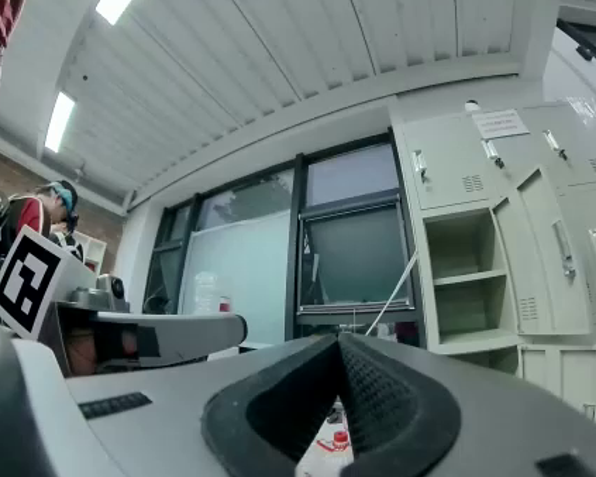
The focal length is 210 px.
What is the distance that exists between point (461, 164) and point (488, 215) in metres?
0.222

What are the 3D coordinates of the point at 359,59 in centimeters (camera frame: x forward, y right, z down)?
(139.5, 45.8, -149.7)

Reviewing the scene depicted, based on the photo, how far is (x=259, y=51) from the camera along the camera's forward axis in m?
1.405

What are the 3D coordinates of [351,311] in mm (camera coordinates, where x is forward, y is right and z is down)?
(1380, 353, 500)

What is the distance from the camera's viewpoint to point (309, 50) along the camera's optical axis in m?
1.373

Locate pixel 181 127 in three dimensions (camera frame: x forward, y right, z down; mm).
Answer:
(2256, -1422, -1267)

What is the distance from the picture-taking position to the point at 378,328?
4.470 ft

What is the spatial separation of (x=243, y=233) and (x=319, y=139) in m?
1.257

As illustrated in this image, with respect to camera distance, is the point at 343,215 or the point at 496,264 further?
the point at 343,215

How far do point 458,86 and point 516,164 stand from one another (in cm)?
127.4

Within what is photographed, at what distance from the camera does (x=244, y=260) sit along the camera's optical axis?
2165 mm

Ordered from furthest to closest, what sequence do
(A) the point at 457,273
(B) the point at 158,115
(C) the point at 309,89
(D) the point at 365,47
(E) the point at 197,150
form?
(E) the point at 197,150
(B) the point at 158,115
(C) the point at 309,89
(D) the point at 365,47
(A) the point at 457,273

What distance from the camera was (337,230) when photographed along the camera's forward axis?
5.641ft

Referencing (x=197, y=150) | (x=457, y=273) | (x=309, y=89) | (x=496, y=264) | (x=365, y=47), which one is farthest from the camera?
(x=197, y=150)

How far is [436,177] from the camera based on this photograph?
665 millimetres

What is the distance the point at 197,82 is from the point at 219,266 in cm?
186.4

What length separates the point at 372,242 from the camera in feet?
5.019

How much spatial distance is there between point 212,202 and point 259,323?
74.26 inches

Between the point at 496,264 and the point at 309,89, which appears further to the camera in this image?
the point at 309,89

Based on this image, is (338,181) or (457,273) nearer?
(457,273)

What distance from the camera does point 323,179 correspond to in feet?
6.608

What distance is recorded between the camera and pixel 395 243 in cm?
142.9

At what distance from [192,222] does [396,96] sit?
2.886 metres
